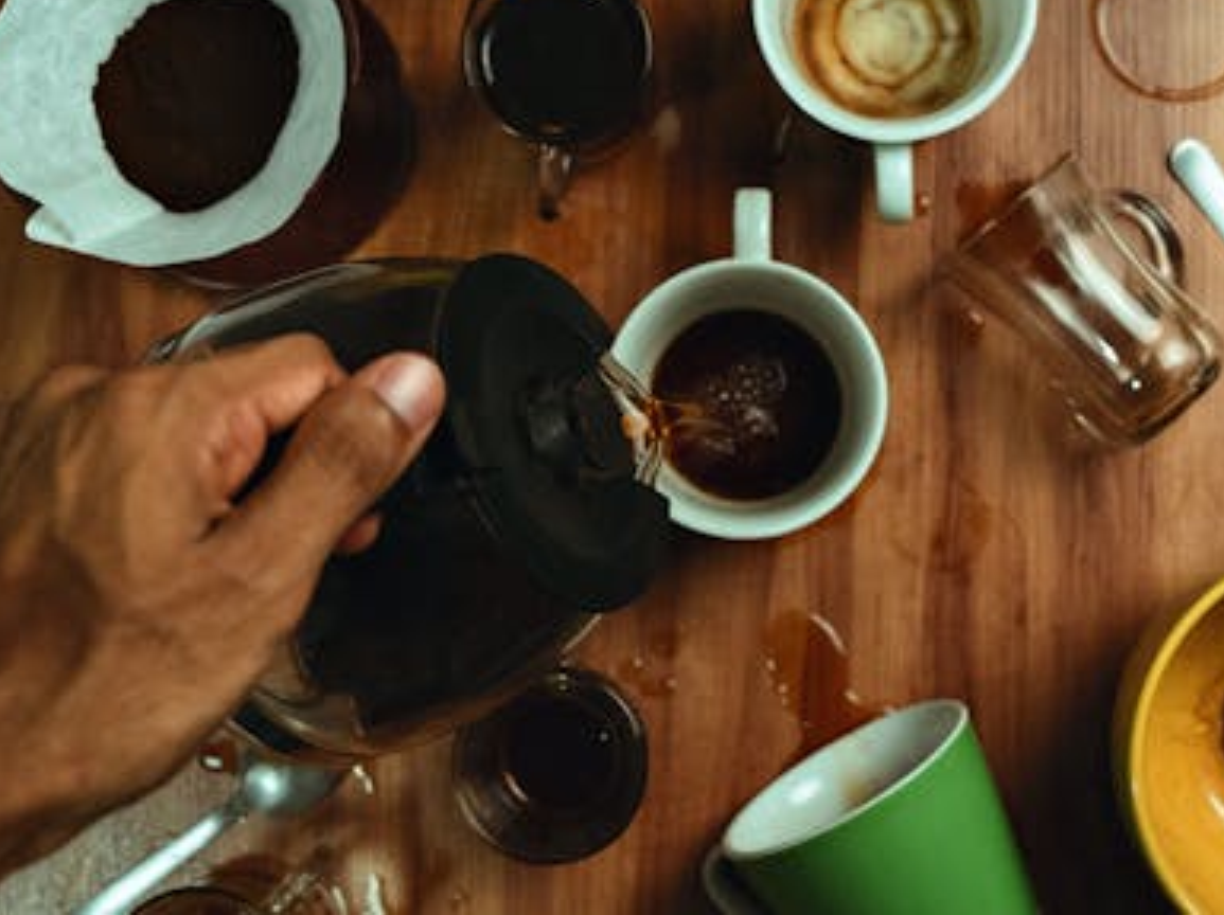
What's the minimum gripper opening that fits around the black coffee maker at x=459, y=509? Use inches. Answer: 5.4 in
Estimate the distance between the camera and the clear glass mug at x=1095, y=303. Use inches. Answer: 29.8 in
What's the biggest dimension of the clear glass mug at x=1095, y=303? Use inches. Answer: 3.2 in
Estimate the distance between the camera and the black plastic lid at x=548, y=433. Use inches. Answer: 23.7 in
